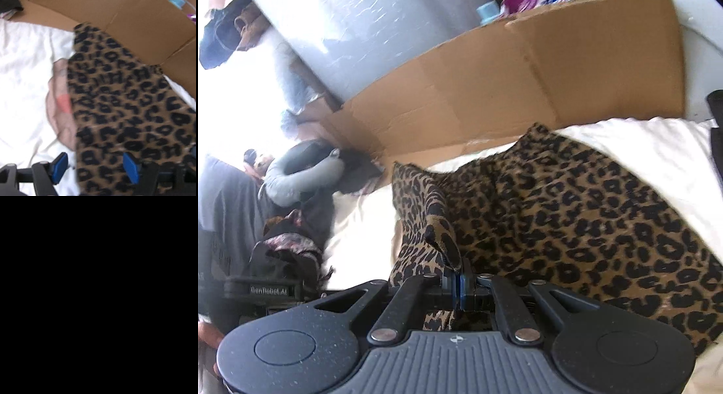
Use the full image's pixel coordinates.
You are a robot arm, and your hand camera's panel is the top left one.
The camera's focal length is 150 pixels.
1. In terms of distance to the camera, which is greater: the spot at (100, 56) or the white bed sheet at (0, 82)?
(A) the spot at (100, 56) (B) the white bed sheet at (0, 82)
A
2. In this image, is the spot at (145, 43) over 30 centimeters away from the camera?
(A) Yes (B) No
A
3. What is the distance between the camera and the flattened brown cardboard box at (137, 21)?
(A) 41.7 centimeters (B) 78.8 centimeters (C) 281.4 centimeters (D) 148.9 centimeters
A
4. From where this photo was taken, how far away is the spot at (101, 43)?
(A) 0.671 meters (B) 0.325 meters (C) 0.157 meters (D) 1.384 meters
B
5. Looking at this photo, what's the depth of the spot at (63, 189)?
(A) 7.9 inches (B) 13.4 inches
A
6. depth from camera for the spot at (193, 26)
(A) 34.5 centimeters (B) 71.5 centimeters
A
